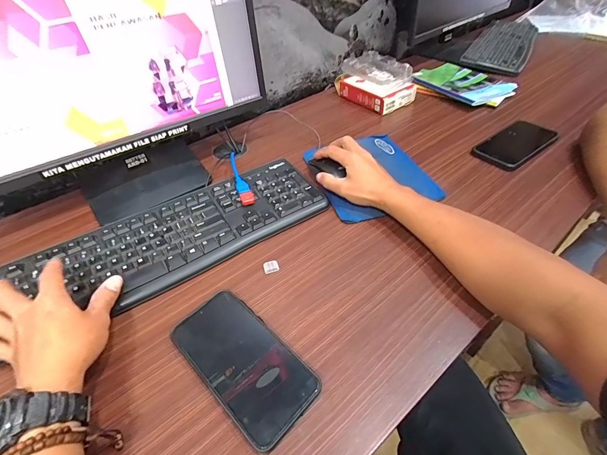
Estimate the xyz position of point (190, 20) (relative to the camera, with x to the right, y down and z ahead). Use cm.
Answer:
(-16.2, -30.0, 45.6)

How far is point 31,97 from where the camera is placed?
15.85 inches

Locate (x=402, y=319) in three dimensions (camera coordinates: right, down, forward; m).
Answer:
(0.112, 0.103, 0.351)

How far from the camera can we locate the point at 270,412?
0.280m

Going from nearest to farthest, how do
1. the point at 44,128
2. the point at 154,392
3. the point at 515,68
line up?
the point at 154,392, the point at 44,128, the point at 515,68

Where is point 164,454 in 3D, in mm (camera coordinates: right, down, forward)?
(-121, 198, 274)

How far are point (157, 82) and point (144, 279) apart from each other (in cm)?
29.5

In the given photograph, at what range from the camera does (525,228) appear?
1.732ft

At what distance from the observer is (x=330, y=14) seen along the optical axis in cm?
74.0

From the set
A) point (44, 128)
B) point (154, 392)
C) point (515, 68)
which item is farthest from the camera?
point (515, 68)

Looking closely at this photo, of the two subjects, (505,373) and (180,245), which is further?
(505,373)

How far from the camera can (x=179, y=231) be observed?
44.3cm

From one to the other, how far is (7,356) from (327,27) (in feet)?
2.700

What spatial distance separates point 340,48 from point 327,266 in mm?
648

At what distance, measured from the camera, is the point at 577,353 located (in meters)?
0.267

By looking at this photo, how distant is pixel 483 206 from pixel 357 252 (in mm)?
215

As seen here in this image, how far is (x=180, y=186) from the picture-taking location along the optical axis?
0.533m

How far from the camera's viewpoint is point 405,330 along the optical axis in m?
0.342

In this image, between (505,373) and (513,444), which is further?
(505,373)

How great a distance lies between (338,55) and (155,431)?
85.3 centimetres

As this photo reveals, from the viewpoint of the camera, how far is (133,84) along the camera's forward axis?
0.458 meters

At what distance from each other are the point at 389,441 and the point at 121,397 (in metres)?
0.806
